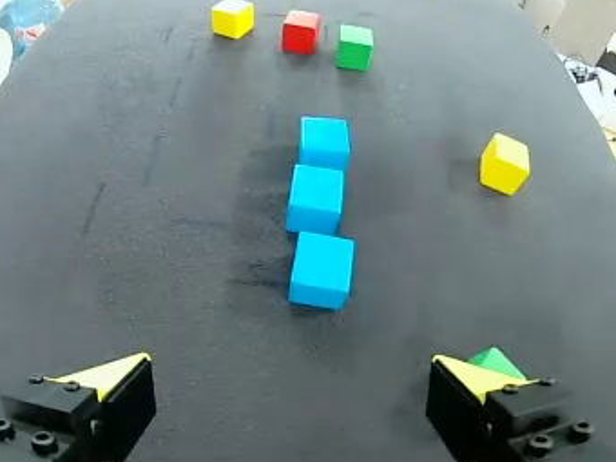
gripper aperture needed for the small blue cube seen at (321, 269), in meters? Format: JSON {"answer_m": 0.030}
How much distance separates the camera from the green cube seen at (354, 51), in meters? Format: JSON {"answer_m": 0.313}
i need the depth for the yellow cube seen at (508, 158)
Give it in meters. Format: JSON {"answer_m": 0.244}
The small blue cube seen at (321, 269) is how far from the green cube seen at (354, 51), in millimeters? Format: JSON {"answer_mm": 217}
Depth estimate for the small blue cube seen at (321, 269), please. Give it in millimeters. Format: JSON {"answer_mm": 194}
